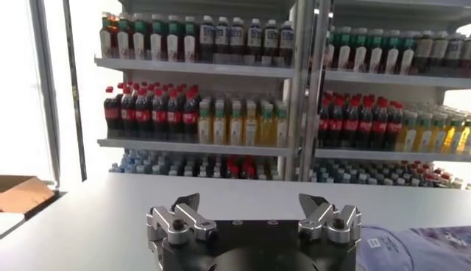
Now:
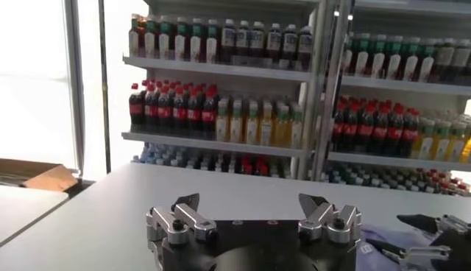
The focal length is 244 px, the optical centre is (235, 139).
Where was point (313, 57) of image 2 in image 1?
[296, 52]
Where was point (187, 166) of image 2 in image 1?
[170, 172]
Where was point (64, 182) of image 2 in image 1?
[39, 195]
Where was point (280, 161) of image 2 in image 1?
[266, 161]
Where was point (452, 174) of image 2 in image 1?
[434, 164]
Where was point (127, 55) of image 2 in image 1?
[99, 56]
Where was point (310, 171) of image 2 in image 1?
[297, 168]
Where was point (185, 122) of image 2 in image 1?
[166, 125]
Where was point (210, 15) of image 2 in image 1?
[187, 12]
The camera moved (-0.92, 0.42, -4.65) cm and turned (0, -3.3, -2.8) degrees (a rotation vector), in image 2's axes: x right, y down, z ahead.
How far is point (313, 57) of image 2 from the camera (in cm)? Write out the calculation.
In image 1: (296, 52)
Lens distortion: small
Without the rotation = (296, 52) rotated by (0, 3.3, 2.8) degrees = (315, 54)
Disparity in y = 54 - 57 = -3 px, too small to triangulate
Estimated depth: about 114.3 cm
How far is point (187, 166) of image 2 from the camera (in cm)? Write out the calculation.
In image 1: (170, 172)
Lens distortion: small
Without the rotation = (170, 172) rotated by (0, 3.3, 2.8) degrees = (183, 169)
Disparity in x = 183 - 187 = -4 px, too small to triangulate
Estimated depth: about 124.8 cm
